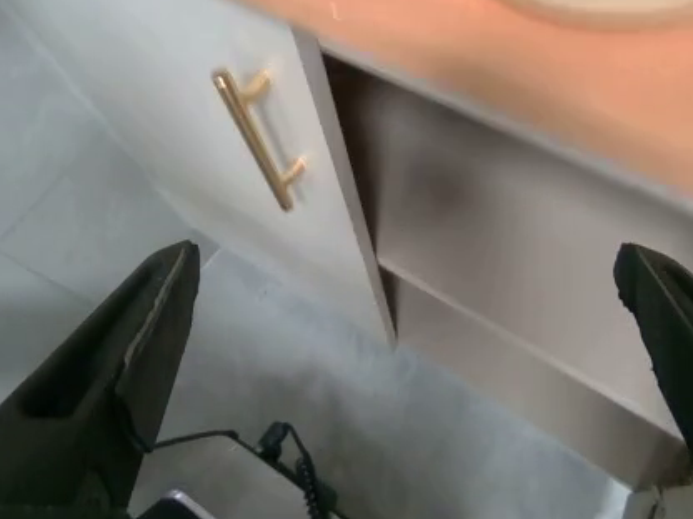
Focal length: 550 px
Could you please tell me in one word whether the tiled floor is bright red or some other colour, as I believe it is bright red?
Grey
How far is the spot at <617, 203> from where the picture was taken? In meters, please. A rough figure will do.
Around 0.55 m
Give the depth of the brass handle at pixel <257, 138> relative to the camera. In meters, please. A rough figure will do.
Around 0.36 m
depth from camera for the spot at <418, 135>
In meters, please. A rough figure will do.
Around 0.61 m
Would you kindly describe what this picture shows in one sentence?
Two dark gripper fingers reach in from the sides in front of a pale cabinet with an open door, a gold-coloured bar handle and an orange-toned countertop, above a grey tiled floor with a black cable near the bottom.
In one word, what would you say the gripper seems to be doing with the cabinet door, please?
Opening
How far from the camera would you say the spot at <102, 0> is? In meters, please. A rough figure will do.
Around 0.34 m
